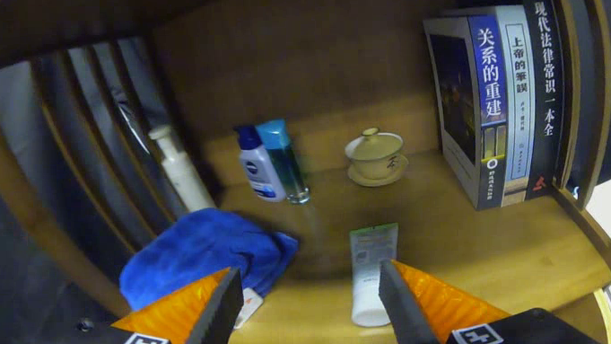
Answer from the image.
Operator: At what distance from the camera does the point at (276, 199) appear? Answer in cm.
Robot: I'd say 47.8 cm.
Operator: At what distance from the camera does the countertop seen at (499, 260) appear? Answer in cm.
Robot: I'd say 24.4 cm.
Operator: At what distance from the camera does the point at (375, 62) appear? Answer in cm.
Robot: I'd say 41.6 cm.
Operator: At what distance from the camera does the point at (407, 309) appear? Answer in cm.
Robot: I'd say 10.0 cm.
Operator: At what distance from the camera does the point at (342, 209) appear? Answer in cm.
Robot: I'd say 41.6 cm.
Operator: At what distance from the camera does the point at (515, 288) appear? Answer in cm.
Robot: I'd say 20.6 cm.
